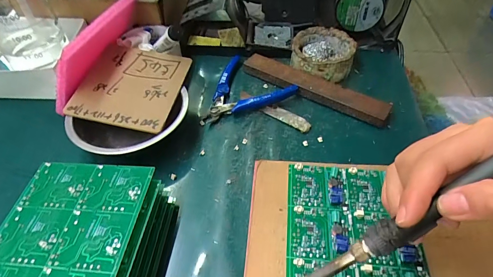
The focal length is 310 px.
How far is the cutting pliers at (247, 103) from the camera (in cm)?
39.9
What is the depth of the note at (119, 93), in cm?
36.5
